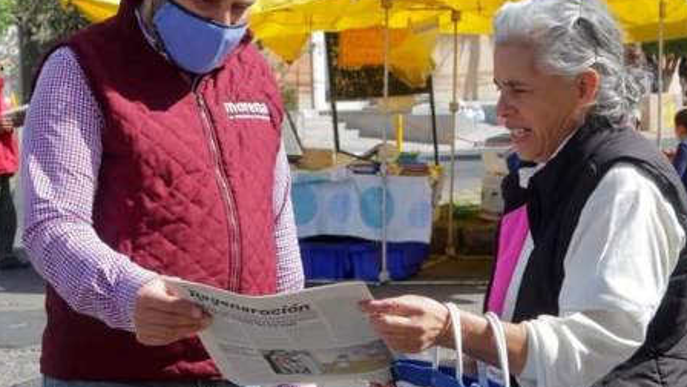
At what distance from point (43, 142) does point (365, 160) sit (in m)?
8.64

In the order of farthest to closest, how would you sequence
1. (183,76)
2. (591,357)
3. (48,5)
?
(48,5), (183,76), (591,357)

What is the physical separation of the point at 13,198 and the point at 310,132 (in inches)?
1022

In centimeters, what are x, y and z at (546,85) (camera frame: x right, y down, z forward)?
(35, -19, 223)

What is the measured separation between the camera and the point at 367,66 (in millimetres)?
11702

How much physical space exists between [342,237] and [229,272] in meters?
8.21

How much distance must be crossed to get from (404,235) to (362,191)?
1.63 feet

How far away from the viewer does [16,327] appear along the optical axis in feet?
28.5

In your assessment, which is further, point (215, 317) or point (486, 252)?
point (486, 252)

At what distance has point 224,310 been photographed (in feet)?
7.21

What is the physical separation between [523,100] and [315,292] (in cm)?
51

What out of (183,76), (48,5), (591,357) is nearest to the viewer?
(591,357)

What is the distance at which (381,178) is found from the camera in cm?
1039

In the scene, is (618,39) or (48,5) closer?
(618,39)

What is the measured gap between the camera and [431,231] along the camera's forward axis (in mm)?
10918

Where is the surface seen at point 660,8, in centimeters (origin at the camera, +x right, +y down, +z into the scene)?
(255, -149, 1040)

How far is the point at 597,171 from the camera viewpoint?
2131mm

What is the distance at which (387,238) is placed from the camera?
10.4 meters

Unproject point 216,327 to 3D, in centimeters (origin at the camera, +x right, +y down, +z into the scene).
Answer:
(-22, 24, 228)

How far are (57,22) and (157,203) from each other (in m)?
29.6

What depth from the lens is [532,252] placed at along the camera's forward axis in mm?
2247

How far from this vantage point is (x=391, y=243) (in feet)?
34.5

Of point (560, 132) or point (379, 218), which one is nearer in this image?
point (560, 132)
